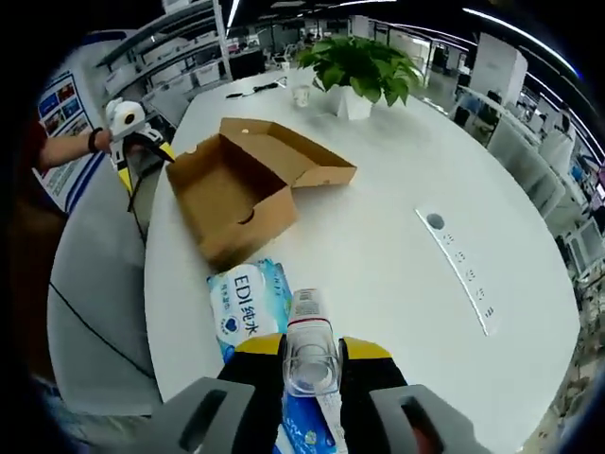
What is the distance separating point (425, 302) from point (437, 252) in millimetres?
99

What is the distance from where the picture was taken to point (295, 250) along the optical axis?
321 millimetres

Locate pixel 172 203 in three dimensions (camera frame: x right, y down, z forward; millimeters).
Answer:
(-342, -98, 394)

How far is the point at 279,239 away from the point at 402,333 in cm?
24.5

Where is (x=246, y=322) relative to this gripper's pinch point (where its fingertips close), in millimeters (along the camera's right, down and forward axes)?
(-84, 31, 73)

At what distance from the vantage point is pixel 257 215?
0.263 metres

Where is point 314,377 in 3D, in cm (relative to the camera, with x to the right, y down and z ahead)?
(0.1, 6.2, 7.7)

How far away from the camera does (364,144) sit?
473mm

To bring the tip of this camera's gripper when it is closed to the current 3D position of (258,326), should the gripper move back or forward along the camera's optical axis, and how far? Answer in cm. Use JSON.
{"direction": "forward", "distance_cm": 7.1}

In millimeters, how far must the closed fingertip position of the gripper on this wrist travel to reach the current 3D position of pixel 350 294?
161

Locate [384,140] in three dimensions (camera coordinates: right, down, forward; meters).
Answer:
(0.205, -0.295, 0.487)

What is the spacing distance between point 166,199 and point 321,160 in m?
0.401

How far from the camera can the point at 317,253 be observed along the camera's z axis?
0.317 m

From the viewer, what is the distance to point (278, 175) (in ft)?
0.935

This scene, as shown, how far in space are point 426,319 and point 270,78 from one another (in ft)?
4.755

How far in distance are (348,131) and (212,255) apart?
492 mm

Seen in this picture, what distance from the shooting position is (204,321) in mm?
262

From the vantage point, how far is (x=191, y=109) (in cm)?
79.8

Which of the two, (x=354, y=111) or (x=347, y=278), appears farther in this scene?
(x=354, y=111)

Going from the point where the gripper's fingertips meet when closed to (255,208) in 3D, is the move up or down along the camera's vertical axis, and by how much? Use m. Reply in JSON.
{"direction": "up", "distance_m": 0.102}

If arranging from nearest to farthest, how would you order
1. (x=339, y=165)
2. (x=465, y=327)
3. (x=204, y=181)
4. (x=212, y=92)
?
1. (x=465, y=327)
2. (x=339, y=165)
3. (x=204, y=181)
4. (x=212, y=92)

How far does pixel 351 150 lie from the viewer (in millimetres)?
456

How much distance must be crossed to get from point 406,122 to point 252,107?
0.605 meters

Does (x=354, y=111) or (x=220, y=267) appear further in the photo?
(x=354, y=111)

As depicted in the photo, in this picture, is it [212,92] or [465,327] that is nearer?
[465,327]

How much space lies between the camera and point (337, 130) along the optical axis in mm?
513

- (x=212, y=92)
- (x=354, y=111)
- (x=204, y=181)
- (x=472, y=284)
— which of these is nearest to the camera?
(x=472, y=284)
